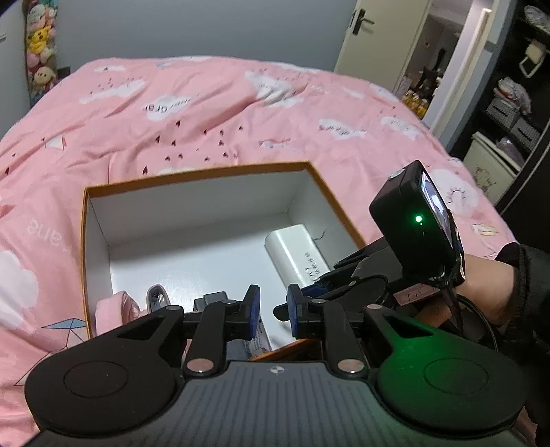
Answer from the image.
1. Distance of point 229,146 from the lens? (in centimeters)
51.0 cm.
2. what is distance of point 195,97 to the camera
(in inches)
22.3 in.
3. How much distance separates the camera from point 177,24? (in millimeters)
1289 mm.
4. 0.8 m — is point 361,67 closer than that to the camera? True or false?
False.
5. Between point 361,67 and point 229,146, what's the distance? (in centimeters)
207.4 cm.
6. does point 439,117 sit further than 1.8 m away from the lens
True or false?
True.
